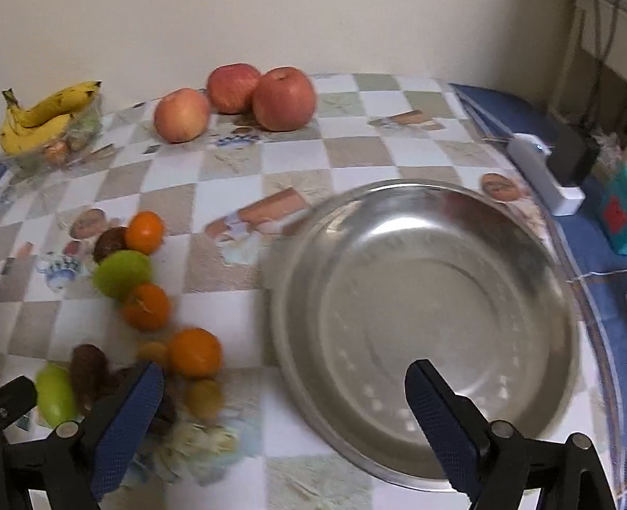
Checking point (x=188, y=213) against point (x=295, y=71), the farther from the camera turns out to be point (x=295, y=71).
From where the picture was taken, point (x=253, y=450) is about 17.1 cm away.
As the crow flies, point (x=295, y=71) to point (x=102, y=106) is 36.3 cm.
Relative to the camera, point (x=102, y=106) sits at a depth of 42.9 cm.
